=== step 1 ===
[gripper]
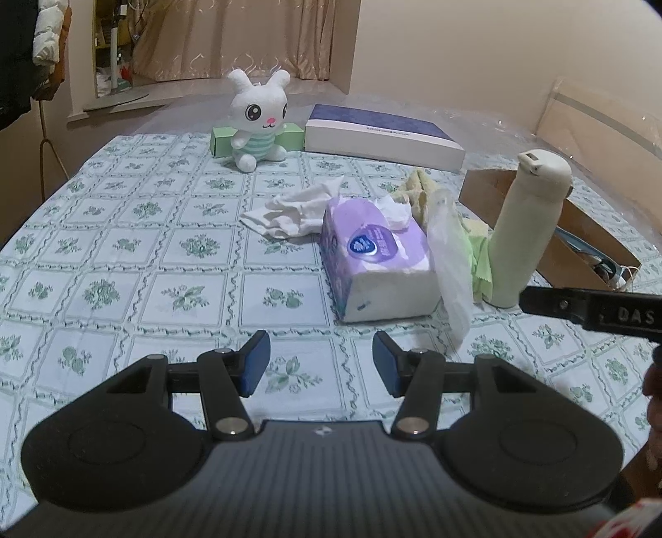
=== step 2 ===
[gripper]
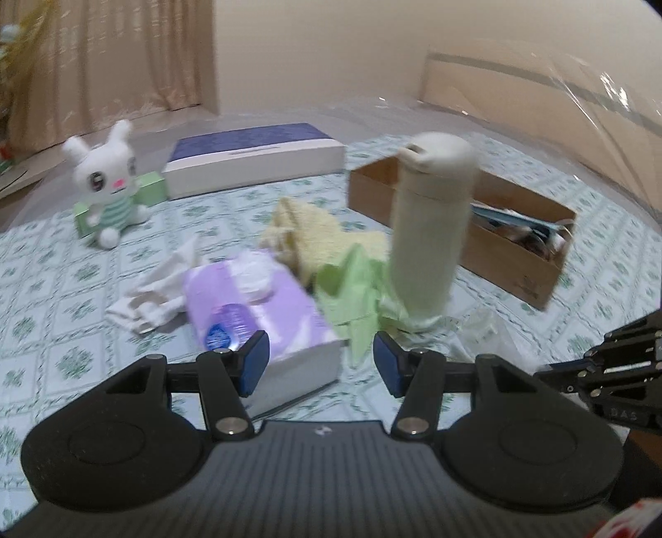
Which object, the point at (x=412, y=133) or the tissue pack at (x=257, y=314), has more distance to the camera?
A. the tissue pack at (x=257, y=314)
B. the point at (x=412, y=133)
B
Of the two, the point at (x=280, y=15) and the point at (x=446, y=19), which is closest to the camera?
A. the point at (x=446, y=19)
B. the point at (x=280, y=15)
B
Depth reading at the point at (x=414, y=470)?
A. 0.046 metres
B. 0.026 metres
A
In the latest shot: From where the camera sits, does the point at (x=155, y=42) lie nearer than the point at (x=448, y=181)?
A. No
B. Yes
A
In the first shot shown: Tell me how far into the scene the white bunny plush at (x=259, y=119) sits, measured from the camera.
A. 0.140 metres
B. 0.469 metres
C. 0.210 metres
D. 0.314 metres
B
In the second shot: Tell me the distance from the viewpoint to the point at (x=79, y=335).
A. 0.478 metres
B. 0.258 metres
B
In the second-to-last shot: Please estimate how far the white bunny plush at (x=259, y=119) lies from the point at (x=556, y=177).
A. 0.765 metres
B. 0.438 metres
B
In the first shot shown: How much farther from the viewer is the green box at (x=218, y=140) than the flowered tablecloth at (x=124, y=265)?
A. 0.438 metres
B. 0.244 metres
B
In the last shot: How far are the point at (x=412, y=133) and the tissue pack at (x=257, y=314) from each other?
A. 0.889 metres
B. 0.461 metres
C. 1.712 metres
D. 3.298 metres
A
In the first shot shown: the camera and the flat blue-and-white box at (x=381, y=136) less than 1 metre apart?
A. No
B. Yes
B
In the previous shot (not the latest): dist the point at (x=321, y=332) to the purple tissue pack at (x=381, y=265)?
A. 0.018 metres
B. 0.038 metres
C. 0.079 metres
C
